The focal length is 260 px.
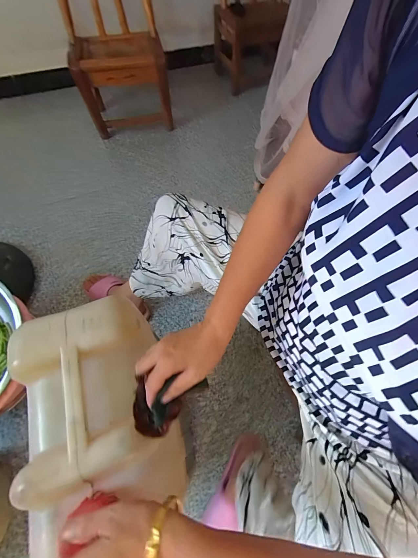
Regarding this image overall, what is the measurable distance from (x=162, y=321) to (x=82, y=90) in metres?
0.993

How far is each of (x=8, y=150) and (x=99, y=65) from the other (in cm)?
61.2

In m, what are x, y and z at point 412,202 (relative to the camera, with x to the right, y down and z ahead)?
(0.126, -0.048, 0.150)

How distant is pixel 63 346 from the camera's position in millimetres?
397

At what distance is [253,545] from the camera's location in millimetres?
241

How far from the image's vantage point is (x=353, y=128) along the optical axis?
193 millimetres

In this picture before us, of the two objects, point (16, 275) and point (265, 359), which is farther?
point (16, 275)

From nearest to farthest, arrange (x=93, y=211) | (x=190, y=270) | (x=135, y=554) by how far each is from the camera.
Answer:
(x=135, y=554) → (x=190, y=270) → (x=93, y=211)

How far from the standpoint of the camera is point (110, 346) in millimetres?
408

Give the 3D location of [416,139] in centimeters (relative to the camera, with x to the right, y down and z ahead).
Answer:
(12.0, -8.1, 13.7)

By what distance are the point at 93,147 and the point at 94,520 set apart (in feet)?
4.498

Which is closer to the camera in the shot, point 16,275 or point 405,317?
point 405,317

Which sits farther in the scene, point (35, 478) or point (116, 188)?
point (116, 188)

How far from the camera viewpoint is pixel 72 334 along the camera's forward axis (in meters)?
0.399

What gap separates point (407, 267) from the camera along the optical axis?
16.2cm

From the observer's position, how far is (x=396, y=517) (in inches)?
11.99

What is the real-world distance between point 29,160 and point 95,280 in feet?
2.532

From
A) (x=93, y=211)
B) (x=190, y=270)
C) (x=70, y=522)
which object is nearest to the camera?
(x=70, y=522)

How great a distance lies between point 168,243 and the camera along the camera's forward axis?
22.63 inches

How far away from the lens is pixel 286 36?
627 millimetres

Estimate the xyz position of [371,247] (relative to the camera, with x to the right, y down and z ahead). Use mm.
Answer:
(116, -23, 178)

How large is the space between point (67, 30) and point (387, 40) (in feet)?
4.879

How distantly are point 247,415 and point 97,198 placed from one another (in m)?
0.976
